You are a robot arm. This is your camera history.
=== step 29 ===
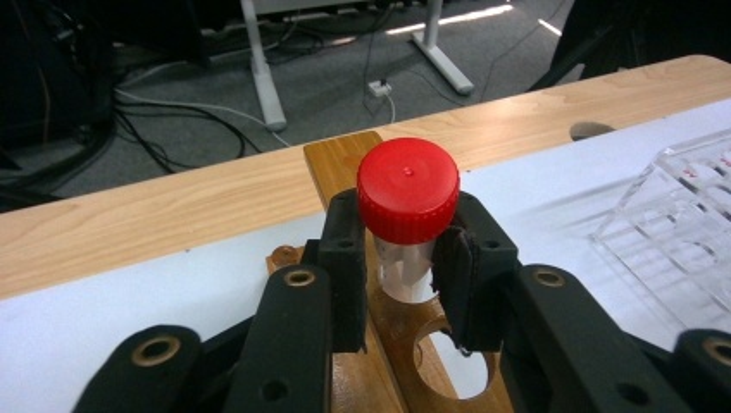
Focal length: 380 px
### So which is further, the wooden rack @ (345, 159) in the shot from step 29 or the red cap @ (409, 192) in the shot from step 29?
wooden rack

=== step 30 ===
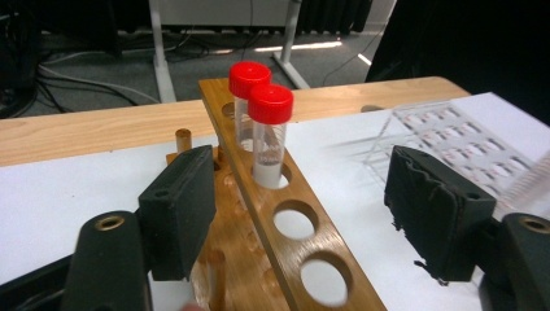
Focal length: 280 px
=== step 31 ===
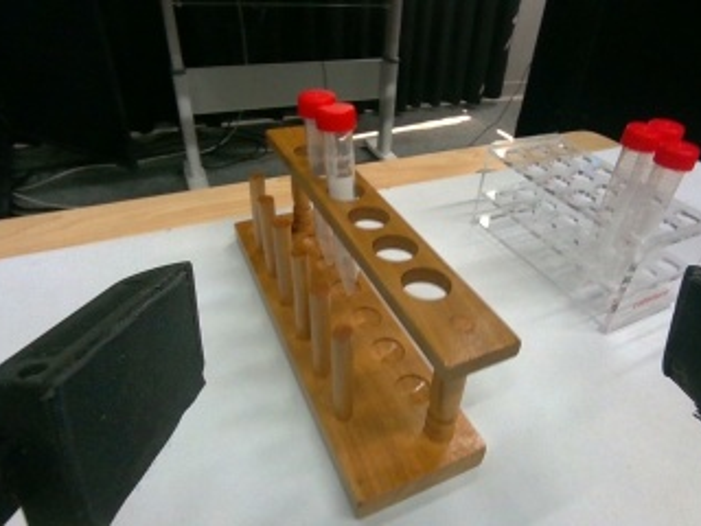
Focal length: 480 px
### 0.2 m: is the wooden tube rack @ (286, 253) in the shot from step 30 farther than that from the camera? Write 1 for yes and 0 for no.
0

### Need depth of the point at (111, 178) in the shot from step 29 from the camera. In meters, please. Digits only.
1.17

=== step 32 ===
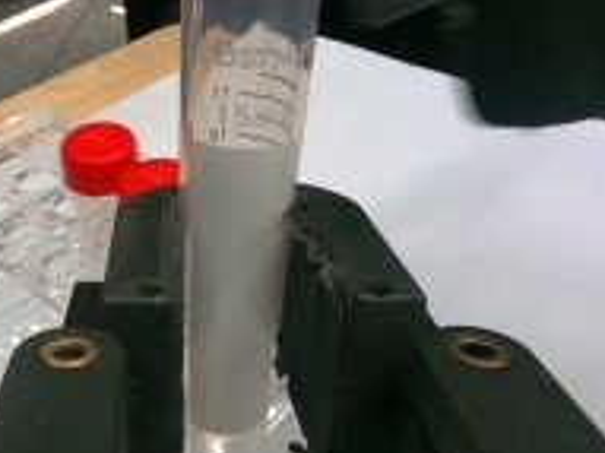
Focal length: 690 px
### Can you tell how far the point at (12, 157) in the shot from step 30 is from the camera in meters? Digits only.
0.26

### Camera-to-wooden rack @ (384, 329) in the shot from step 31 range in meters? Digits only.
0.28

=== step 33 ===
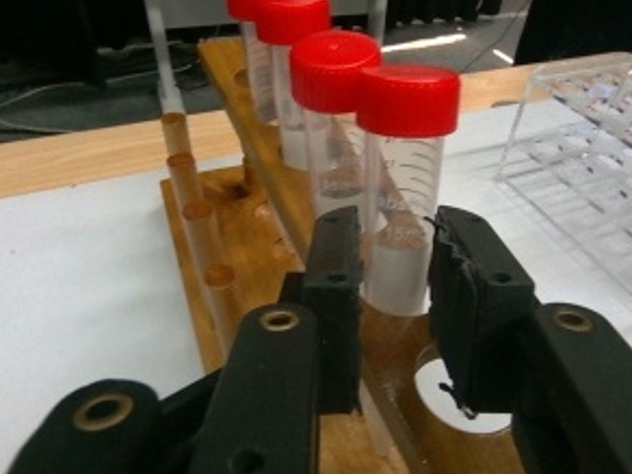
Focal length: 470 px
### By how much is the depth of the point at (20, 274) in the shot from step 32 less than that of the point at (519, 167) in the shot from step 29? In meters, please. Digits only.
0.06

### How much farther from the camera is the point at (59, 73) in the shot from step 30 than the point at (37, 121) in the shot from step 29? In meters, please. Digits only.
0.34

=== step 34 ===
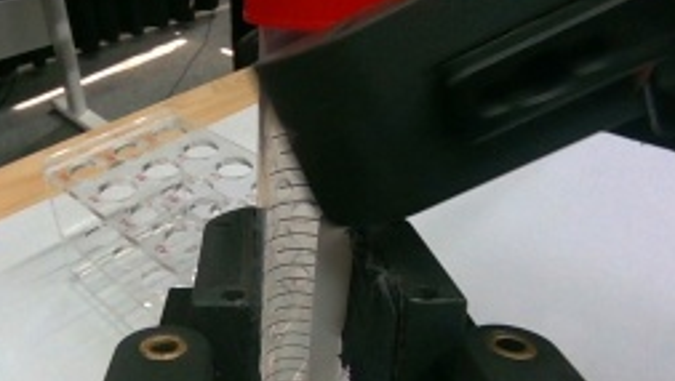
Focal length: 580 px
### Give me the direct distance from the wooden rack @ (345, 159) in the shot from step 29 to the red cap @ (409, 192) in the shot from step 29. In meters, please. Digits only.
0.09

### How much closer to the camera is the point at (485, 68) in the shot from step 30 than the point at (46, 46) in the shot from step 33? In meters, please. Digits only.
0.41

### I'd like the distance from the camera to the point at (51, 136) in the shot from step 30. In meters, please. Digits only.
0.29

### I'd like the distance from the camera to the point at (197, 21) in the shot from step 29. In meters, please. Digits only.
1.25

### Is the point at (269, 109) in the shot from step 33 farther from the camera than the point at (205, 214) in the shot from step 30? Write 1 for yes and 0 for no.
1

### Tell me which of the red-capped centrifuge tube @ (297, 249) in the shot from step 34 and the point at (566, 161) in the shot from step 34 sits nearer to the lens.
red-capped centrifuge tube @ (297, 249) in the shot from step 34

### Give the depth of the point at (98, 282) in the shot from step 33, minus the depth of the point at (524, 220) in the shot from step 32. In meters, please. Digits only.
-0.15

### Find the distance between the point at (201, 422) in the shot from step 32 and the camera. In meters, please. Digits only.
0.10

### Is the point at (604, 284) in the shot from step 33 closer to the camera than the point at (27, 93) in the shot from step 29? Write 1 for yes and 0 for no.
1

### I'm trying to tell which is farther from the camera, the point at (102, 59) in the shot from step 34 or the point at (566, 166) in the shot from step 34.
point at (102, 59) in the shot from step 34

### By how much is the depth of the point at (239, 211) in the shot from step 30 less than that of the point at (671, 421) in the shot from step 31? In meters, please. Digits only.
0.03

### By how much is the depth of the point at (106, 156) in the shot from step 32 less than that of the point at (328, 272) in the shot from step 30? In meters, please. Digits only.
0.04

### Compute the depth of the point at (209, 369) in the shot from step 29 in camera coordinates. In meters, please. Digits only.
0.06

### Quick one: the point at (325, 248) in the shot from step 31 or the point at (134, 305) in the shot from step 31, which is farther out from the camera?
point at (325, 248) in the shot from step 31

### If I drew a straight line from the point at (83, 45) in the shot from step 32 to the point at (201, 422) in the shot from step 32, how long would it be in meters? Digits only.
2.03

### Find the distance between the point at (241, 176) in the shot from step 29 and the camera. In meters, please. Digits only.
0.30

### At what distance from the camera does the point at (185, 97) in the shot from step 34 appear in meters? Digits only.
0.53

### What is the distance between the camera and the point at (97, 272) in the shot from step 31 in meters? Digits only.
0.35

